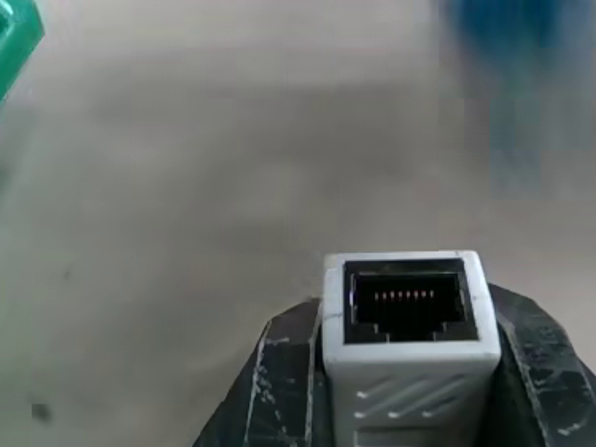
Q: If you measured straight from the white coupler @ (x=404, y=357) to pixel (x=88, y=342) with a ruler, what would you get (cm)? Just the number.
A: 6.0
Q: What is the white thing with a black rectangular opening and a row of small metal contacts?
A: It looks like a network cable coupler with an Ethernet-style socket.
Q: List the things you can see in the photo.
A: A white network coupler, two black gripper fingers, a greyish surface, part of a green object and a blurry blue object.
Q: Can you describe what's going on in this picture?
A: A white connector with a rectangular socket is held between two scuffed black gripper fingers at the bottom of the view. Behind it is a blurry, plain greyish surface. Part of something green shows in the top left corner, and a blurred blue shape is at the top right.
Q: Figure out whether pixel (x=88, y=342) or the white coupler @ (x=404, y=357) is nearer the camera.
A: white coupler @ (x=404, y=357)
